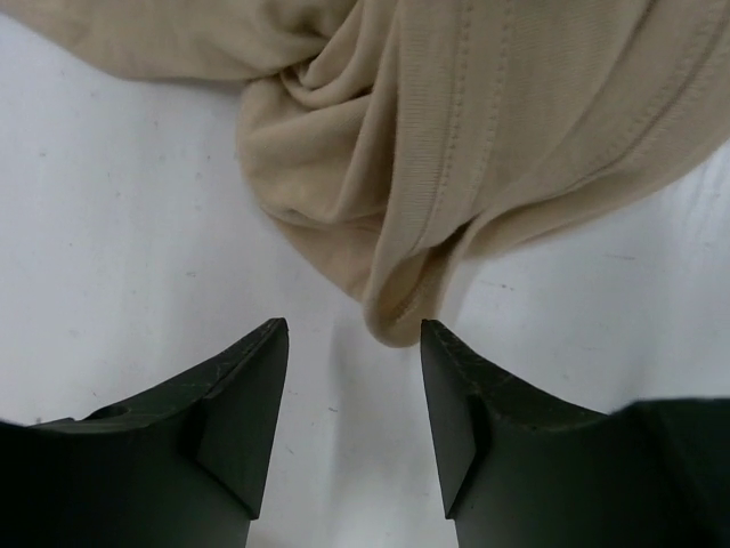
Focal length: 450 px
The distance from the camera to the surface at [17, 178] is 8.5 inches.
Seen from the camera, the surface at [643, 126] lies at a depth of 4.2 inches.
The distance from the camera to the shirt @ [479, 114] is 4.1 inches.
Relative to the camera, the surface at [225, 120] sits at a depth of 7.2 inches.
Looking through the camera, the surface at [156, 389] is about 3.5 inches away.
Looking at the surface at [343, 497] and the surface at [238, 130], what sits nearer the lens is the surface at [238, 130].
